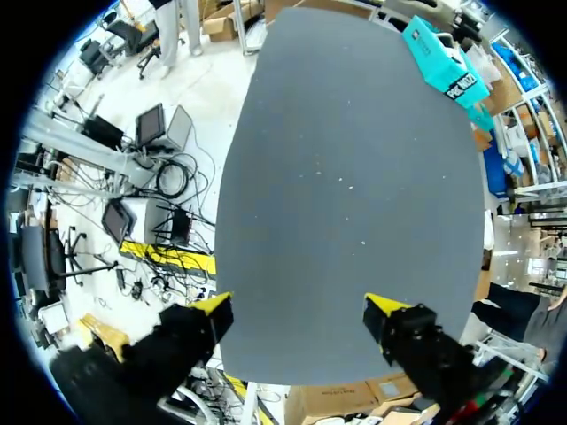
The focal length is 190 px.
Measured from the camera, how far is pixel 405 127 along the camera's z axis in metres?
0.32

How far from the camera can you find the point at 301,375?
11.70 inches

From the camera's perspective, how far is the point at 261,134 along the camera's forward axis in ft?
0.98

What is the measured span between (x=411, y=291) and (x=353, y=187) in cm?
24.6

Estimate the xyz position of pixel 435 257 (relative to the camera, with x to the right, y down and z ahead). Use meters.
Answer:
(0.305, 0.068, 0.318)

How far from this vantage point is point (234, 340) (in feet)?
0.95

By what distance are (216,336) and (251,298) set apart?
229mm

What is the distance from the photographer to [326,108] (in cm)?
30.7

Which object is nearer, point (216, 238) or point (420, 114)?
point (216, 238)

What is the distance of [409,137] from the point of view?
1.047 feet

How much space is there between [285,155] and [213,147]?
2.814 ft

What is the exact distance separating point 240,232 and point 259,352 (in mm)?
234

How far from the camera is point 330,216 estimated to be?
0.995 ft

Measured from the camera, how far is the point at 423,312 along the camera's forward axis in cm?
6.1

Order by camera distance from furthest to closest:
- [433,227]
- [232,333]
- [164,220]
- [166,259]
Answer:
1. [166,259]
2. [164,220]
3. [433,227]
4. [232,333]

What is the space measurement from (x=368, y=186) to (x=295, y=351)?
1.099 feet

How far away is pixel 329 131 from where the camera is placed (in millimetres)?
306

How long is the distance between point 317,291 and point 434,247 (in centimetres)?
27.1

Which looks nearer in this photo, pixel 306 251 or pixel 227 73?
pixel 306 251

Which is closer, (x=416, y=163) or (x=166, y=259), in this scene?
(x=416, y=163)

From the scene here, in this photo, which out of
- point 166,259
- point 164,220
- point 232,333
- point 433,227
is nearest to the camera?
point 232,333

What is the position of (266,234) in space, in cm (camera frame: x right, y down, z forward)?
(-4.7, 1.3, 29.7)

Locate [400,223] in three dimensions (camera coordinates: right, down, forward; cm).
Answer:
(19.9, -0.5, 31.2)
